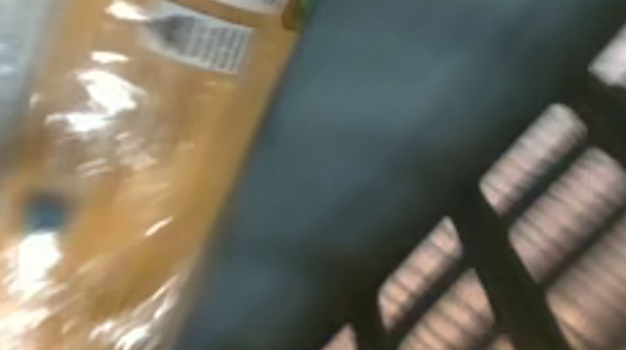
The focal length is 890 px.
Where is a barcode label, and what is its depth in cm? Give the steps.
Location: (195, 39)
Edges: (147, 22), (248, 56)
Size in pixels = sqrt((248 - 147)^2 + (56 - 22)^2) = 107 px
Actual size ≈ 2.2 cm
Distance = focal length * actual size / size in pixels = 890 * 2.2 / 107 = 18.3 cm
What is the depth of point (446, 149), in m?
0.226
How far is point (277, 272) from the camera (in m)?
0.237
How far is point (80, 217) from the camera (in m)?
0.191
